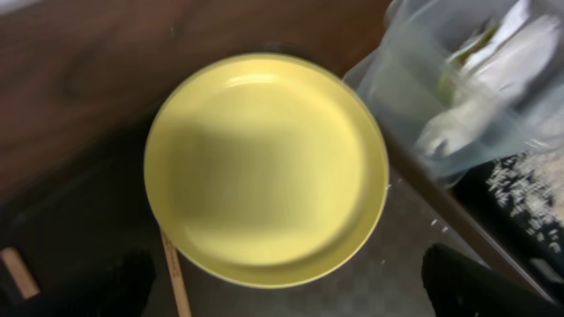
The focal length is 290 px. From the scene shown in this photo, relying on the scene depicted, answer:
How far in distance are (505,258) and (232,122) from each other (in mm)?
250

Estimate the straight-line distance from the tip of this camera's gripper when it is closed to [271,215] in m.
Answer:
0.12

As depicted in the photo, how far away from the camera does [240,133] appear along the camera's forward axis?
0.24 metres

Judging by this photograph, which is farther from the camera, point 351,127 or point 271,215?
point 351,127

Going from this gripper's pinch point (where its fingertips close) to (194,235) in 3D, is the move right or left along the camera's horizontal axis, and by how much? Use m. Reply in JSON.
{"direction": "left", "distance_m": 0.062}

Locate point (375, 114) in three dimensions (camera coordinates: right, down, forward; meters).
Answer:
(0.083, -0.040, 0.259)

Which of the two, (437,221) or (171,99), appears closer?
(171,99)

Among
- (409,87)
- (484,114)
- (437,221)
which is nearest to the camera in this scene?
(484,114)

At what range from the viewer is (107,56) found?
0.816 feet

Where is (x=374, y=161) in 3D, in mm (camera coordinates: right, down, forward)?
(75, 2, 238)

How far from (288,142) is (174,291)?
0.455 feet

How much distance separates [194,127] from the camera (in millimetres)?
230

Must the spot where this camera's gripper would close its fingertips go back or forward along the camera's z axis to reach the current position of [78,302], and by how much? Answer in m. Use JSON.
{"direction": "back", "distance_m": 0.030}

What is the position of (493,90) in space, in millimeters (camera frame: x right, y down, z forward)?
(188, -62, 253)

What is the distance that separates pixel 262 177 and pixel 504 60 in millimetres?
251

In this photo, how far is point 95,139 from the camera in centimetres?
22.2

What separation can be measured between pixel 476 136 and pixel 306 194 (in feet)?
0.44

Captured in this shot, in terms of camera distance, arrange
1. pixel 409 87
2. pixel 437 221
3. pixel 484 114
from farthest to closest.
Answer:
1. pixel 437 221
2. pixel 409 87
3. pixel 484 114

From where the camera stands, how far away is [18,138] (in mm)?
214

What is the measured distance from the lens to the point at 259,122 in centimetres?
24.4

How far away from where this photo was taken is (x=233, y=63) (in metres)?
0.24

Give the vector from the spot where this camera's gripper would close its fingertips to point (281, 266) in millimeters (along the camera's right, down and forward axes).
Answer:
(-1, 43, 108)

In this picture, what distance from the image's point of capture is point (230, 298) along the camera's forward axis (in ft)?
0.65

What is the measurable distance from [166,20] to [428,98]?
0.24 metres

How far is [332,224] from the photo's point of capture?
0.22 meters

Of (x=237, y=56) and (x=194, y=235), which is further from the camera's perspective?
(x=237, y=56)

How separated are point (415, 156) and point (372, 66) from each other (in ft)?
0.28
